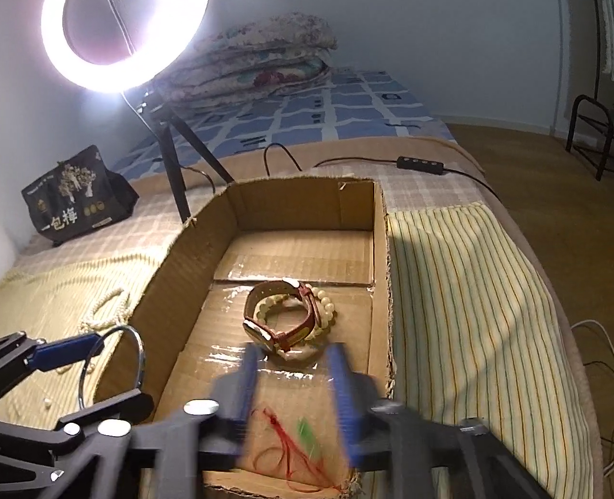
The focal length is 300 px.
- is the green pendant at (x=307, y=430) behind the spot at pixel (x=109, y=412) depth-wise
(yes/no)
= yes
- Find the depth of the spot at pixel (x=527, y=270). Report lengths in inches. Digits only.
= 8.7
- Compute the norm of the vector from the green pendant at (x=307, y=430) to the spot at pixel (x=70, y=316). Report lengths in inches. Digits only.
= 13.3
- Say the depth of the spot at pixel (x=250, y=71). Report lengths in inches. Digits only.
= 37.1
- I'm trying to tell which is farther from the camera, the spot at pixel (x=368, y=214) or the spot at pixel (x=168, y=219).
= spot at pixel (x=168, y=219)
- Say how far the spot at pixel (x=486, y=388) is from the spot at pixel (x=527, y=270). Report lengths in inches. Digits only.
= 4.9
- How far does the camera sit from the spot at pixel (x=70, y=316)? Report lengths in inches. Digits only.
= 11.4
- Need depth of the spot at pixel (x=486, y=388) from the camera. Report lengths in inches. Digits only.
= 6.5
